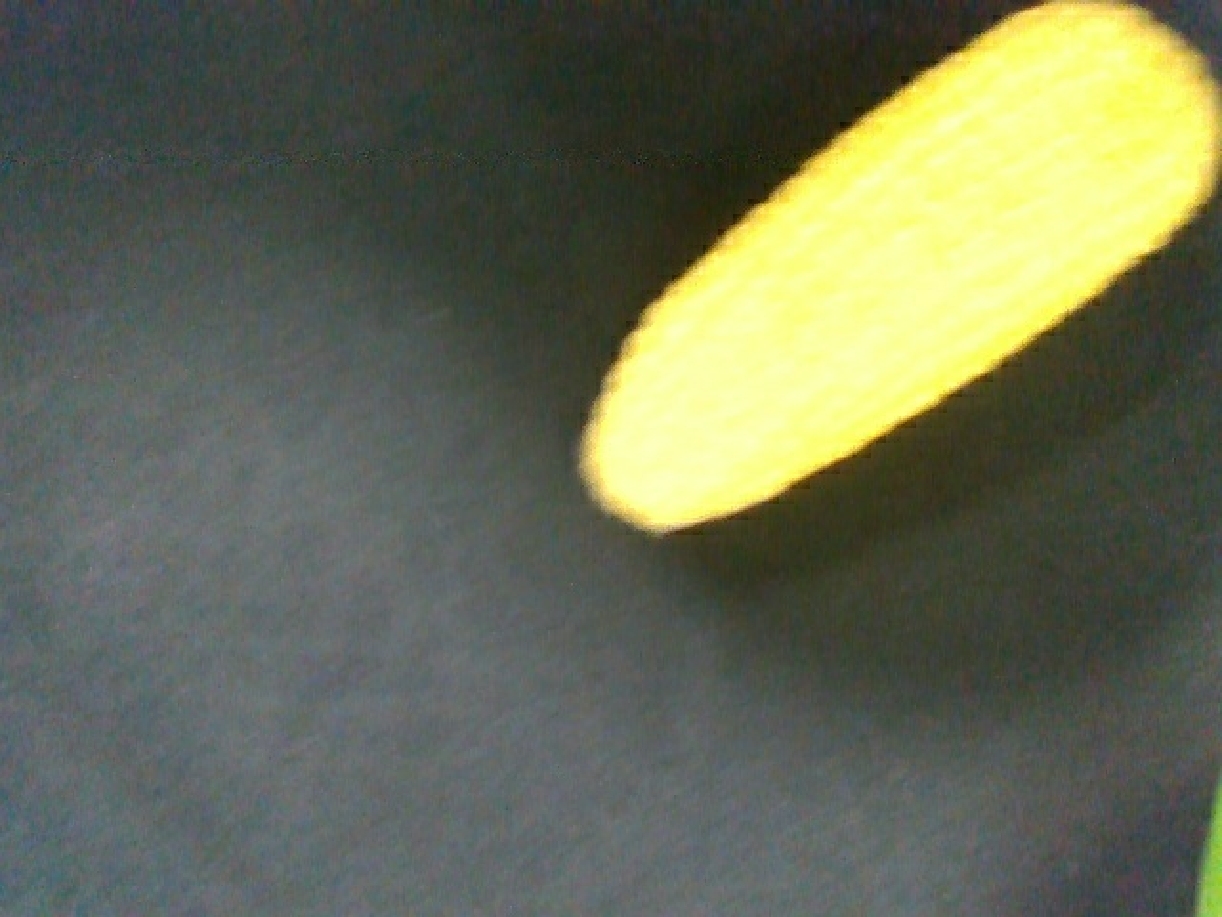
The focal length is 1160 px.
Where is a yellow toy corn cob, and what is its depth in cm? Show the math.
Position in the image: (986, 201)
Opposite edges: (813, 156), (971, 379)
Span in pixels = √((971 − 813)² + (379 − 156)²) = 273 px
True span ≈ 3.5 cm
Depth = focal length × true span / span in pixels = 1160 × 3.5 / 273 = 14.9 cm
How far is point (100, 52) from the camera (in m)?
0.172
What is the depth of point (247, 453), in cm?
17.2
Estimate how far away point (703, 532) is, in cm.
16.9
